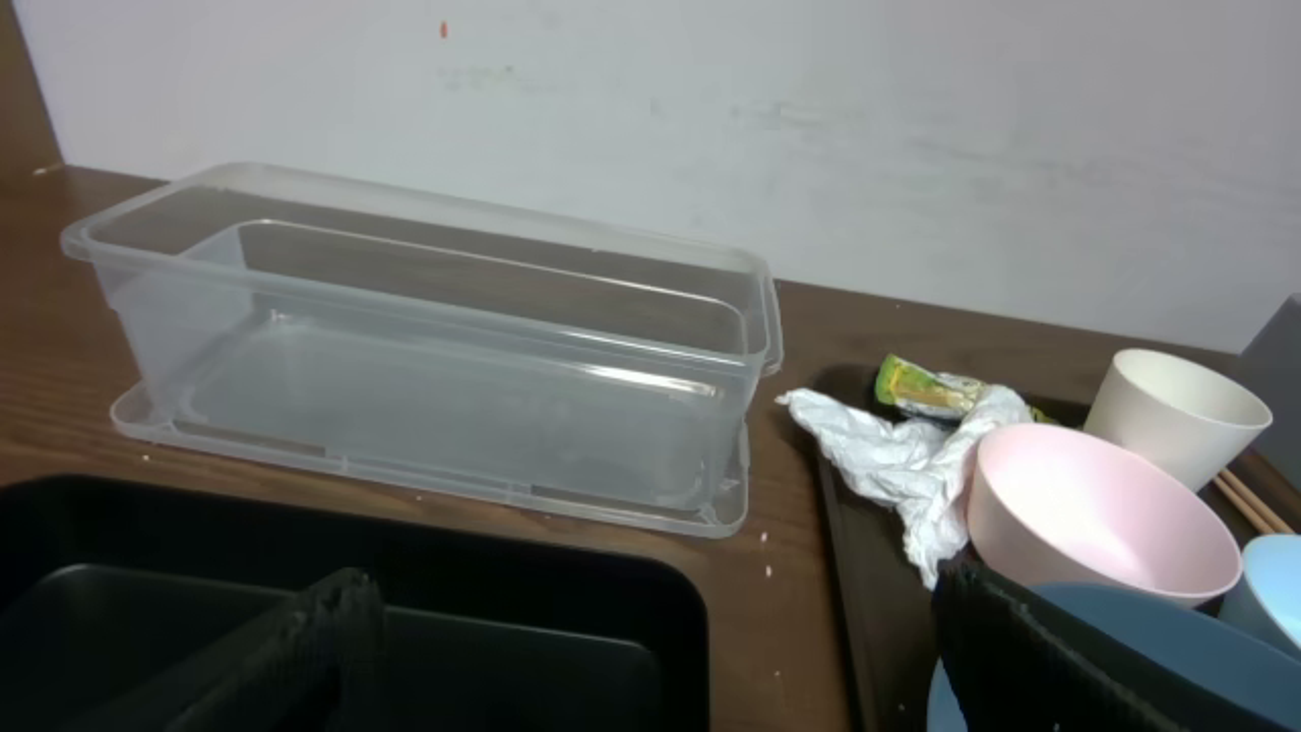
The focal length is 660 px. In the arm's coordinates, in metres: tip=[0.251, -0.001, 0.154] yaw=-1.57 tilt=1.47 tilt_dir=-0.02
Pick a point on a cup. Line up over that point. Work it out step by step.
Cup: pixel (1171, 409)
Spot straight below the gripper: below the image
Gap right in the image ≈ 0.290 m
Gap up in the image ≈ 0.218 m
Image right, in the arm's axes = (cos(yaw), sin(yaw)) = (cos(-1.57), sin(-1.57)) = (0.001, -1.000)
Image up, in the arm's axes = (-sin(yaw), cos(yaw)) = (1.000, 0.001)
Move = gap right × image right + gap up × image up = 0.290 × (0.001, -1.000) + 0.218 × (1.000, 0.001) = (0.218, -0.290) m
New position = tip + move = (0.251, -0.001) + (0.218, -0.290) = (0.469, -0.291) m
Distance to move = √(0.218² + (-0.290)²) = 0.363 m
Lined up to begin with (within 0.02 m)? 0.363 ≥ 0.02, so no
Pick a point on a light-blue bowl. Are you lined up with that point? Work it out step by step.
Light-blue bowl: pixel (1263, 602)
Spot straight below the gripper: below the image
Gap right in the image ≈ 0.284 m
Gap up in the image ≈ 0.122 m
Image right, in the arm's axes = (cos(yaw), sin(yaw)) = (cos(-1.57), sin(-1.57)) = (0.001, -1.000)
Image up, in the arm's axes = (-sin(yaw), cos(yaw)) = (1.000, 0.001)
Move = gap right × image right + gap up × image up = 0.284 × (0.001, -1.000) + 0.122 × (1.000, 0.001) = (0.122, -0.284) m
New position = tip + move = (0.251, -0.001) + (0.122, -0.284) = (0.373, -0.285) m
Distance to move = √(0.122² + (-0.284)²) = 0.309 m
Lined up (within 0.02 m)? 0.309 ≥ 0.02, so no
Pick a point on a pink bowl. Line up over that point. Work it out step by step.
Pink bowl: pixel (1082, 517)
Spot straight below the gripper: below the image
Gap right in the image ≈ 0.272 m
Gap up in the image ≈ 0.208 m
Image right, in the arm's axes = (cos(yaw), sin(yaw)) = (cos(-1.57), sin(-1.57)) = (0.001, -1.000)
Image up, in the arm's axes = (-sin(yaw), cos(yaw)) = (1.000, 0.001)
Move = gap right × image right + gap up × image up = 0.272 × (0.001, -1.000) + 0.208 × (1.000, 0.001) = (0.208, -0.272) m
New position = tip + move = (0.251, -0.001) + (0.208, -0.272) = (0.459, -0.273) m
Distance to move = √(0.208² + (-0.272)²) = 0.342 m
Lined up to begin with (within 0.02 m)? 0.342 ≥ 0.02, so no
